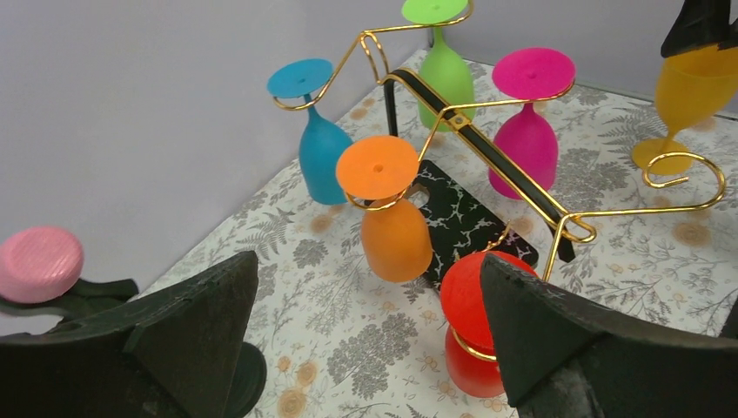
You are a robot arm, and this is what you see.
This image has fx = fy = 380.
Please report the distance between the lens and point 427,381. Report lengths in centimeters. 45.6
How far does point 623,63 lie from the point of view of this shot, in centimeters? 68.0
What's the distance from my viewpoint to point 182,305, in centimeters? 9.2
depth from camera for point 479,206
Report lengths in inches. 22.3
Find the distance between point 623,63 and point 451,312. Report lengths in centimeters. 67.1
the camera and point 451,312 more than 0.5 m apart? No
